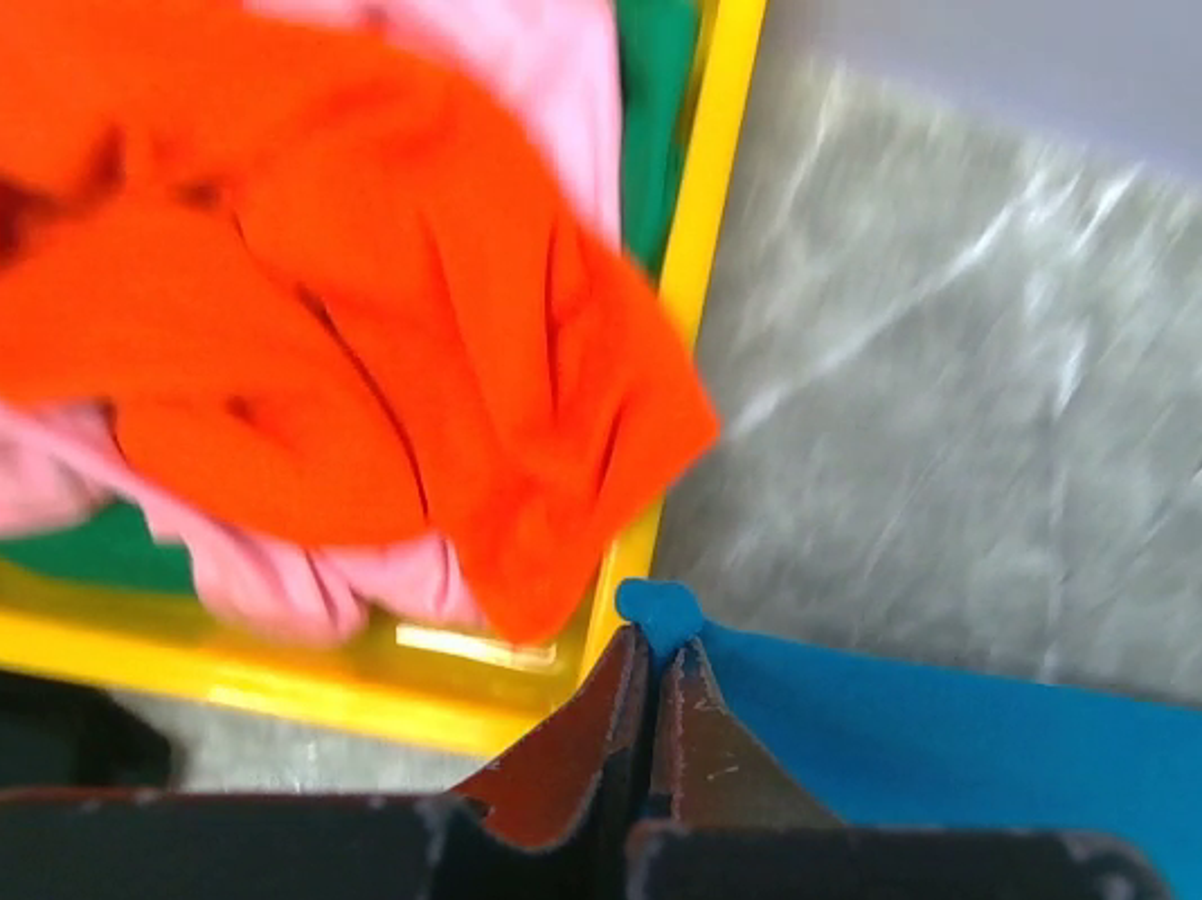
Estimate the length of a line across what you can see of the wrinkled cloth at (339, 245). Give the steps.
Actual size ≈ 12.6 cm
Edges: (229, 522), (415, 58)
Size in the image = √((415 - 229)² + (522 - 58)²) = 500 px
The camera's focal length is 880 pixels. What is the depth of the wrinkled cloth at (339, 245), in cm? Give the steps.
Depth = focal length × actual size / size in the image = 880 × 12.6 / 500 = 22.2 cm
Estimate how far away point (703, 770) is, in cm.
8.6
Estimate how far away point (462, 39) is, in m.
0.227
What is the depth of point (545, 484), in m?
0.227
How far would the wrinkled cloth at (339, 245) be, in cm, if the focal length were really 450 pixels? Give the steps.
Depth = focal length × actual size / size in the image = 450 × 12.6 / 500 = 11.3 cm
